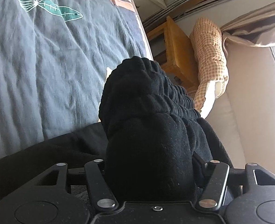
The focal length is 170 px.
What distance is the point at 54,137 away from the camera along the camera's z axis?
236 millimetres

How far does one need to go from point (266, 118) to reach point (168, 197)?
104.3cm

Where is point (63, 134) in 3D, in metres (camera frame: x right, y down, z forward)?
(-0.114, 0.034, 0.244)

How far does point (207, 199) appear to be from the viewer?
59mm

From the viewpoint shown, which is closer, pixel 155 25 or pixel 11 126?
pixel 11 126

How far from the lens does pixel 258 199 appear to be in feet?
0.169

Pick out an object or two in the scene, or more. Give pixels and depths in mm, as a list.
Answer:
- checked tan cushion (211,51): 646 mm
- small wooden stool (176,51): 657 mm

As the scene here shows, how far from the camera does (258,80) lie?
0.822m

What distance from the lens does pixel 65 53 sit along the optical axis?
11.05 inches

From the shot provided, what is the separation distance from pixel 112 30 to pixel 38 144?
12.54 inches

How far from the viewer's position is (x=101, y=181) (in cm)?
7.9

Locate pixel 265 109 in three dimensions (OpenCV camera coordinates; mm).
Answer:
(749, -13, 815)

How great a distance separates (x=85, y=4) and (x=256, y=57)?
94.7cm

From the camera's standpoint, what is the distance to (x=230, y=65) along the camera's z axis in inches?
35.91

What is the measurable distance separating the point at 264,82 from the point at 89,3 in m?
0.977

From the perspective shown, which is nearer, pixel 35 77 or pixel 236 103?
pixel 35 77

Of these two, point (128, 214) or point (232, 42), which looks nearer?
point (128, 214)

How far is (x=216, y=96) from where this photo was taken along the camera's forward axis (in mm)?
702
